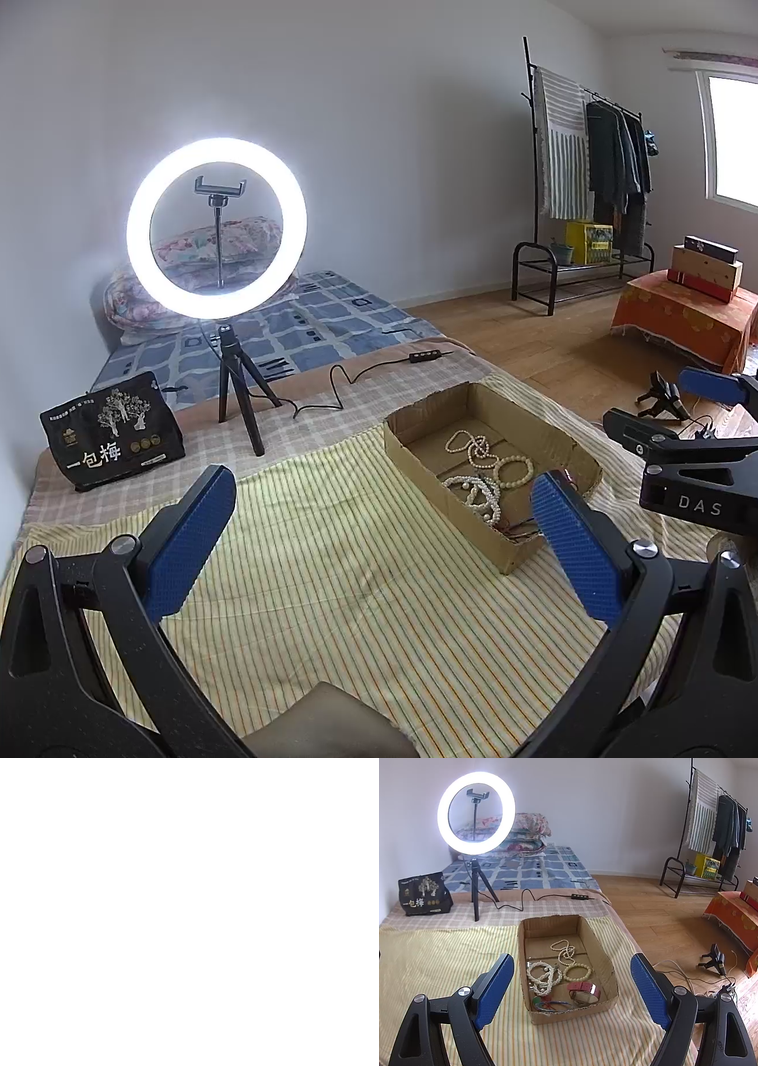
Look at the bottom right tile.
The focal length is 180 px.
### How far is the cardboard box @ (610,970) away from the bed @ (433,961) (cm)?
About 44 cm.

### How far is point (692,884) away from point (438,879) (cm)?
About 264 cm.

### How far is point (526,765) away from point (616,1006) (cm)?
About 185 cm.

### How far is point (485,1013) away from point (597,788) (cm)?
About 186 cm.

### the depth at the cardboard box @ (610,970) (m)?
About 0.33 m.

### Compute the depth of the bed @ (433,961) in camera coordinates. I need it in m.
About 0.35 m.

